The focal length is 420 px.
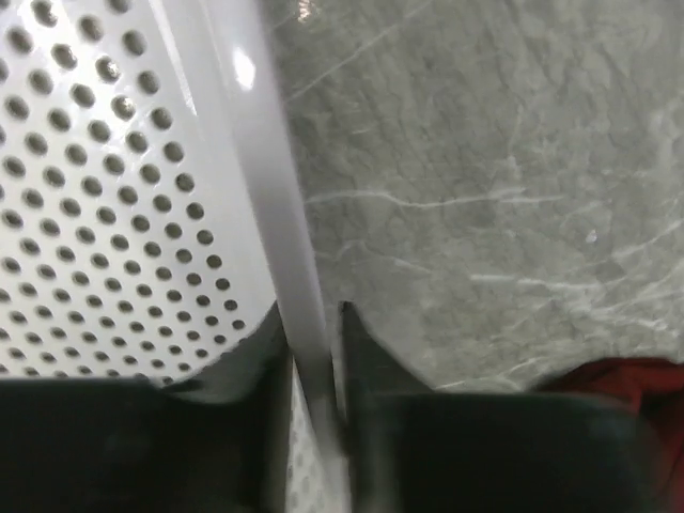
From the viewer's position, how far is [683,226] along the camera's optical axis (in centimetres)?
22.2

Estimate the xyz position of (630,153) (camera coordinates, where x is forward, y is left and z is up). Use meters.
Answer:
(0.193, -0.135, 0.050)

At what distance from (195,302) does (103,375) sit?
0.063m

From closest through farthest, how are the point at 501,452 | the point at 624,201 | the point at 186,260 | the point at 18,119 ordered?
the point at 501,452 → the point at 18,119 → the point at 186,260 → the point at 624,201

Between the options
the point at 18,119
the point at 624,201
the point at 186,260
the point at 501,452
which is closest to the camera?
the point at 501,452

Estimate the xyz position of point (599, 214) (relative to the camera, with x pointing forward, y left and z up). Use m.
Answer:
(0.208, -0.130, 0.023)

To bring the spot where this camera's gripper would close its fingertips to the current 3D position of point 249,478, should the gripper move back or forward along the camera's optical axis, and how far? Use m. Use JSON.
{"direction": "back", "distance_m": 0.074}

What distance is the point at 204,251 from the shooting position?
0.562 ft

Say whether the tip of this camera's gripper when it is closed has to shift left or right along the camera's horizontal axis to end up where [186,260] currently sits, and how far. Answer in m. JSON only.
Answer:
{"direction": "left", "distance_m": 0.058}

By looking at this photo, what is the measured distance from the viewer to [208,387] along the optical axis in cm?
7.3

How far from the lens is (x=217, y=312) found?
0.189 meters

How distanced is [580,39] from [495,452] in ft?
0.611

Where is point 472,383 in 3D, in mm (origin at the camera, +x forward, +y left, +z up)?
(258, -82, -77)

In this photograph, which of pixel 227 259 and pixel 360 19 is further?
pixel 227 259

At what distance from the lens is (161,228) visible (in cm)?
16.4

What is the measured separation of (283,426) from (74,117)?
0.402ft

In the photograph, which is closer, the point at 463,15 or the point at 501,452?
the point at 501,452

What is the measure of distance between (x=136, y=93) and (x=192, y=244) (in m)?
0.059

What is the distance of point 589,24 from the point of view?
0.525 feet

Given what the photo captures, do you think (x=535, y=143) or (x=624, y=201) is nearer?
(x=535, y=143)

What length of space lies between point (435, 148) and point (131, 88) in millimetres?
116

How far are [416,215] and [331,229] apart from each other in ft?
0.128

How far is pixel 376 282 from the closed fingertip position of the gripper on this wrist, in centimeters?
6.1

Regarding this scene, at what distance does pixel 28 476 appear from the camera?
29 mm

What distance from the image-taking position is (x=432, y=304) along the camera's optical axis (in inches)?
8.61

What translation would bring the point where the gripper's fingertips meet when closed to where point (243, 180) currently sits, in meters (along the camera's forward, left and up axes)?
(0.007, 0.031, 0.047)

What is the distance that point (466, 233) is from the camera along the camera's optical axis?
200mm
